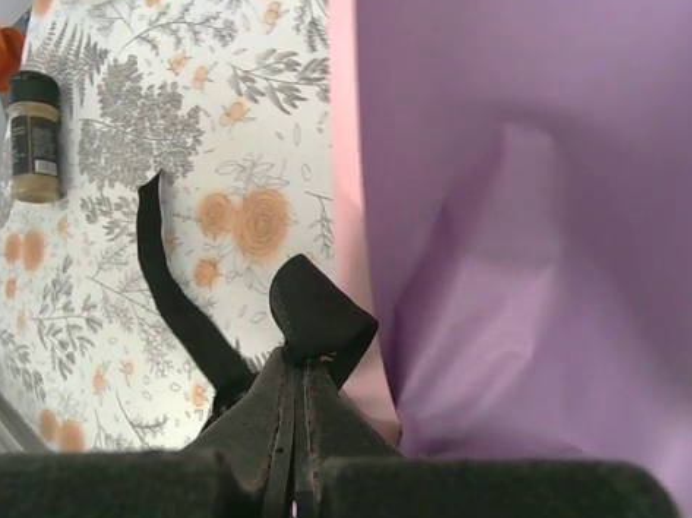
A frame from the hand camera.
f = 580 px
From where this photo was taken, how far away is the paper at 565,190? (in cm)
23.1
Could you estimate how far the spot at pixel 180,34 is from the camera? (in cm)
41.0
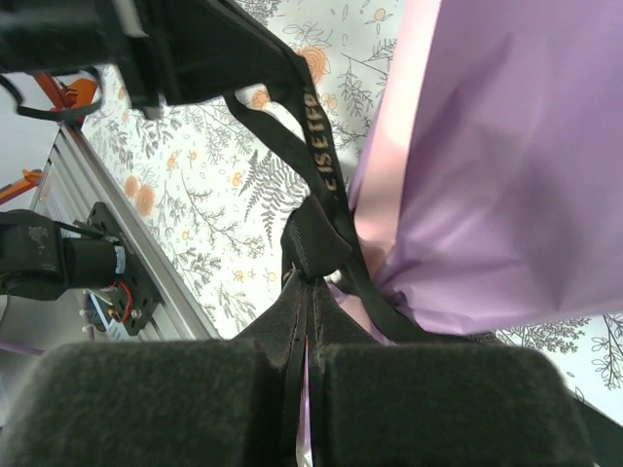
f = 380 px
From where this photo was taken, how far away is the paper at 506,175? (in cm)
20.9
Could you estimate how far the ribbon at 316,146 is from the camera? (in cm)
24.3
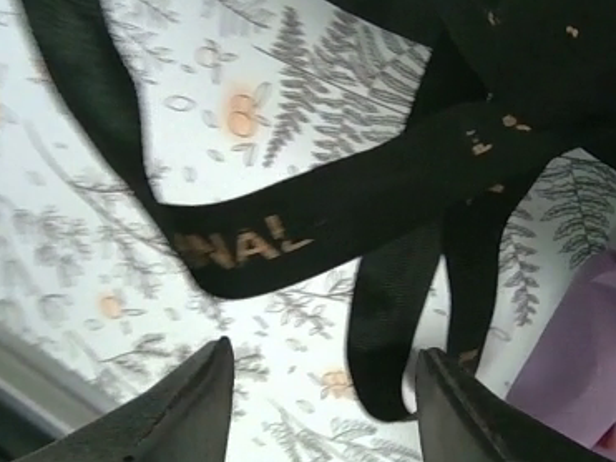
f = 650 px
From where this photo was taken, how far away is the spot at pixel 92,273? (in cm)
25.9
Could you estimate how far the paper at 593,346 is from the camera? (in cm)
14.9
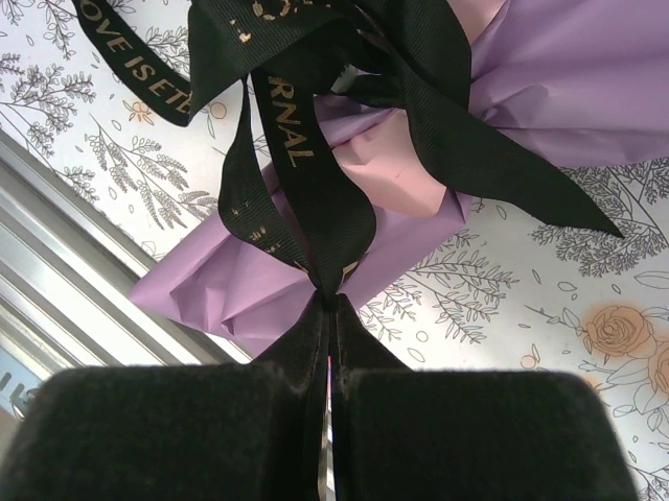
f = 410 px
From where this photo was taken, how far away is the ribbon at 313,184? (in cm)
14.0
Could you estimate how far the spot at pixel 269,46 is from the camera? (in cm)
12.5
